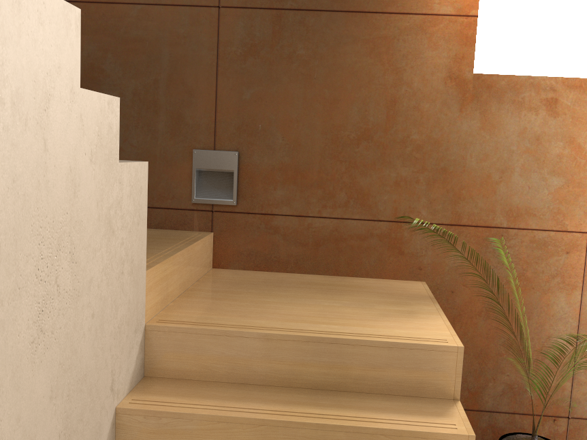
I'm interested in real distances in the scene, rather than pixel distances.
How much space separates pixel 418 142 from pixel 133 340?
163cm

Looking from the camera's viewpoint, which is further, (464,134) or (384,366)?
(464,134)

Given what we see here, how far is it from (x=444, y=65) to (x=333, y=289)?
3.82ft

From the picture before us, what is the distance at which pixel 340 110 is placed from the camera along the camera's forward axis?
2870mm

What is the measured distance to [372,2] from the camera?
280 centimetres

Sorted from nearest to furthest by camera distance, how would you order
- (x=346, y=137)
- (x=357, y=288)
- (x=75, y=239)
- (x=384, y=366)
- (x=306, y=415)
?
1. (x=75, y=239)
2. (x=306, y=415)
3. (x=384, y=366)
4. (x=357, y=288)
5. (x=346, y=137)

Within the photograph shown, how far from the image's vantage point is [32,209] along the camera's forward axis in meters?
1.26

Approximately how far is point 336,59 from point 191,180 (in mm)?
910

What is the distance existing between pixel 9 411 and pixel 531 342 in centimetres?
243

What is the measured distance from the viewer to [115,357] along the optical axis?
177cm

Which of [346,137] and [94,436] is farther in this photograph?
[346,137]

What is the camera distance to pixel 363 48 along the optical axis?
2.83m

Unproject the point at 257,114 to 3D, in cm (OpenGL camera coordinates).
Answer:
(-17, 51, -291)

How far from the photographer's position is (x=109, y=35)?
2.93 m

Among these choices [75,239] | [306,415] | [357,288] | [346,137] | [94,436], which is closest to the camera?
[75,239]

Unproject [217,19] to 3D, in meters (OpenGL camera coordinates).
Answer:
(-0.36, 0.95, -2.88)

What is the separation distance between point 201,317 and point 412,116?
4.61 feet

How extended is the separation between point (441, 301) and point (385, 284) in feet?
1.05

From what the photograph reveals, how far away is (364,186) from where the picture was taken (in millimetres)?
2899

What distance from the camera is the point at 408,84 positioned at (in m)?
2.83

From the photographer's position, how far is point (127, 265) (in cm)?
183

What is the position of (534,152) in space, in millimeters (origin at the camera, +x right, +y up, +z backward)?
(1132, 318, -2809)

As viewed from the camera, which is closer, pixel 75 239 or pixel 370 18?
pixel 75 239
